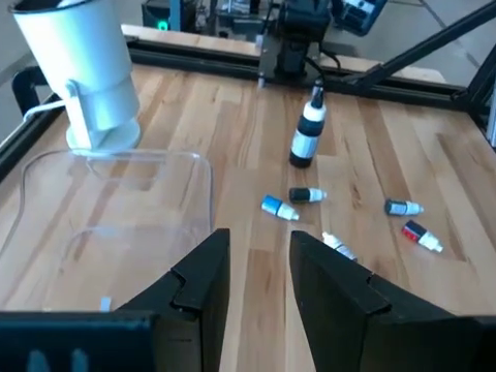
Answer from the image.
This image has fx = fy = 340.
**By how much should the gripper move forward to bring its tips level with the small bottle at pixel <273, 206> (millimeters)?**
Approximately 291 mm

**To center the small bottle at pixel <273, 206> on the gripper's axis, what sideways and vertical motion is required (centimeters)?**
Right by 3.5 cm; down by 10.8 cm

